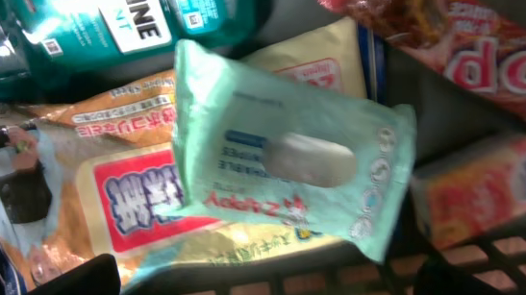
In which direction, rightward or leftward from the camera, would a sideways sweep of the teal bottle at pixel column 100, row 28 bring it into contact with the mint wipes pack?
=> rightward
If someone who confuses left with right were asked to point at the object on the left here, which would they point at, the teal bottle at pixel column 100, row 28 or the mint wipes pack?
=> the mint wipes pack
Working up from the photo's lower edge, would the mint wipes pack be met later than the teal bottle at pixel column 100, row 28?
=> no
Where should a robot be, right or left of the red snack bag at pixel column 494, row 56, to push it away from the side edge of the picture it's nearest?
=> right
